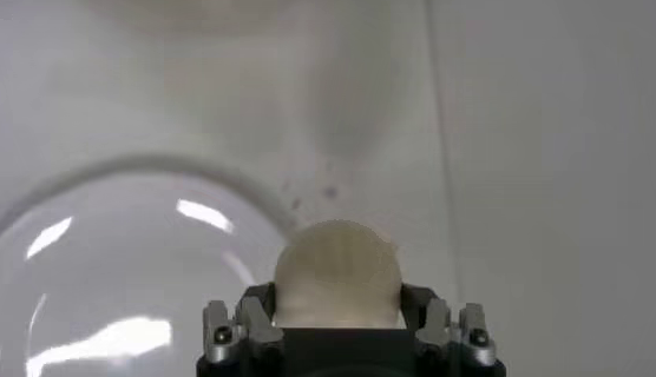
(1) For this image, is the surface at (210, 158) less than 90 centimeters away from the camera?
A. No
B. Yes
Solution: B.
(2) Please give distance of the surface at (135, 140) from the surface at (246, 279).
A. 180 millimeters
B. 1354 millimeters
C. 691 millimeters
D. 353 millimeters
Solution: A.
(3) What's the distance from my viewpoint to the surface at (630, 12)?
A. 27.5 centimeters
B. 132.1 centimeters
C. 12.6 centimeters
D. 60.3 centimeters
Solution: D.
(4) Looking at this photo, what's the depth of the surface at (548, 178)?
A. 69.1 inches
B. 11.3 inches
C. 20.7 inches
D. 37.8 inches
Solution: C.
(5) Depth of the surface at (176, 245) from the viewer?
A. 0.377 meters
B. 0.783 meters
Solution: A.
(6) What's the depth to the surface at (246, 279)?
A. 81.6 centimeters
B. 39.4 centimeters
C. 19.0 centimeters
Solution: B.
